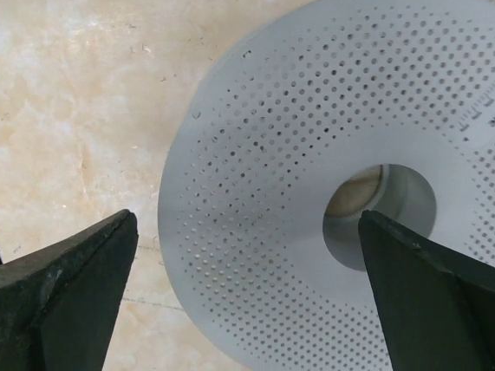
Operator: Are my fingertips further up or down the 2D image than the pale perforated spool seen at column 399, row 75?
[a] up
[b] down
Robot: [b]
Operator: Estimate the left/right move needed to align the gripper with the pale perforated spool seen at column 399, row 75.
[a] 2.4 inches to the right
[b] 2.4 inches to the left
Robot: [a]
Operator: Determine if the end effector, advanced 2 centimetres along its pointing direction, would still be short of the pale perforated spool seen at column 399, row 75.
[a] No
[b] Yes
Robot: [b]
